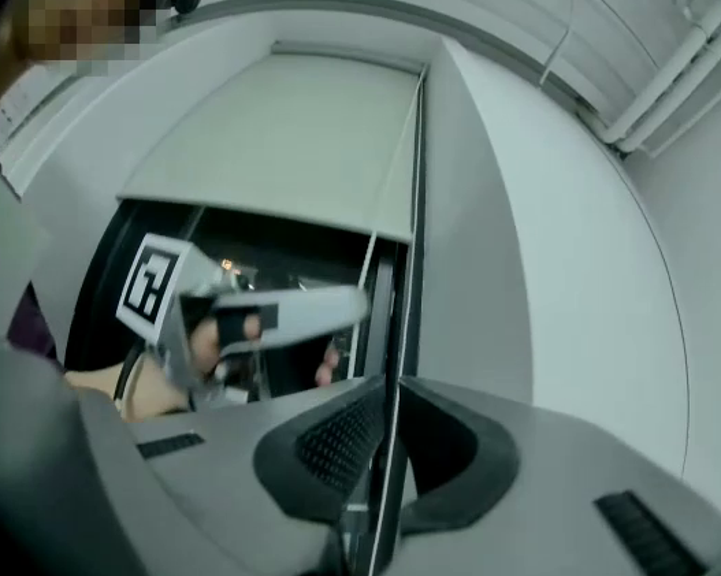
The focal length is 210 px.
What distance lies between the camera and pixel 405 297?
360 mm

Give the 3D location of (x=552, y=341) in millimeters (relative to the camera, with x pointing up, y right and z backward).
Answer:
(-44, 142, -116)

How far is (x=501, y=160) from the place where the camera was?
0.565 feet

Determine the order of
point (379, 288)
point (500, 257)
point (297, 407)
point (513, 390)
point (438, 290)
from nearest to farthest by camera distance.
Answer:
point (297, 407) < point (513, 390) < point (500, 257) < point (438, 290) < point (379, 288)

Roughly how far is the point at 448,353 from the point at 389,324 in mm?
140

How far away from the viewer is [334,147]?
0.437 metres

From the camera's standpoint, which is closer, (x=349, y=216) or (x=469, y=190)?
(x=469, y=190)

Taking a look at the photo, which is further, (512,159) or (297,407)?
(512,159)

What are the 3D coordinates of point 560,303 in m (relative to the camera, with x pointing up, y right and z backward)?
(-0.016, 0.164, -0.127)

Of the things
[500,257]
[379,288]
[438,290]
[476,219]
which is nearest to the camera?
[500,257]

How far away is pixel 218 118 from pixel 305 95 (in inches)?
11.05

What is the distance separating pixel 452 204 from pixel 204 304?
32.8 cm

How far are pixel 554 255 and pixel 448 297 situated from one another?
5.67 inches

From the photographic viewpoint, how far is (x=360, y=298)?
15.2cm

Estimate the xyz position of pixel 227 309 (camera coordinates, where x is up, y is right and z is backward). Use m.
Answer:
(-0.016, -0.090, -0.130)

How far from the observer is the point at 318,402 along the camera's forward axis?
0.251ft

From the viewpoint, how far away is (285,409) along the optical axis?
0.069 metres

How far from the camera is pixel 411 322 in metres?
0.347

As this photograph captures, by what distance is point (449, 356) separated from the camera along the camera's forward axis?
23.8 cm

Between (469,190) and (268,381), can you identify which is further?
(469,190)

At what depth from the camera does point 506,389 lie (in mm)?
132

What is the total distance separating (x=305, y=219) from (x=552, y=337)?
1.304ft

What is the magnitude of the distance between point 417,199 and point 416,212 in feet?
0.131
